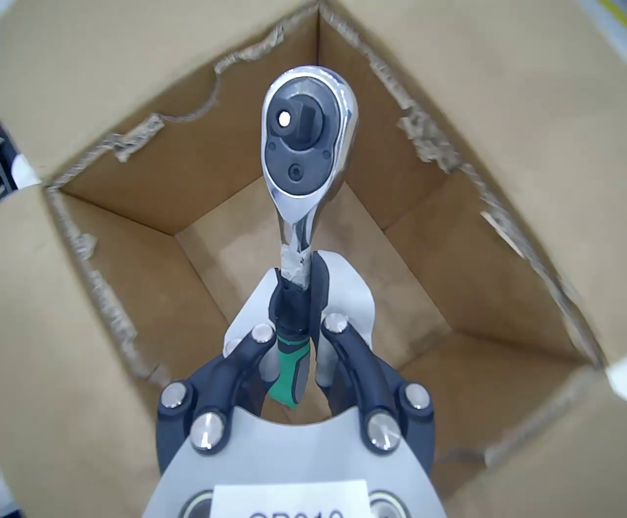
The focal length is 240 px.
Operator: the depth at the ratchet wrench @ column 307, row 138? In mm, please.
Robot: Looking through the camera, the ratchet wrench @ column 307, row 138 is about 80 millimetres away.
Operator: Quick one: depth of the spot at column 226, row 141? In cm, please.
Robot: The camera is separated from the spot at column 226, row 141 by 21.1 centimetres.
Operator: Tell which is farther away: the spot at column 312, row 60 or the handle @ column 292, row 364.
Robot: Of the spot at column 312, row 60 and the handle @ column 292, row 364, the one sitting further away is the spot at column 312, row 60.
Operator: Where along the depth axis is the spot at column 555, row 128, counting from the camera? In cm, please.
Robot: Measured from the camera, the spot at column 555, row 128 is 12.3 centimetres away.
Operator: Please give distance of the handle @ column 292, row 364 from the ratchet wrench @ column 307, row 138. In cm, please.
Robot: From the handle @ column 292, row 364 to the ratchet wrench @ column 307, row 138 it is 11.2 centimetres.
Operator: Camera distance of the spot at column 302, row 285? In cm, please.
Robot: The z-distance from the camera to the spot at column 302, row 285 is 11.3 centimetres.
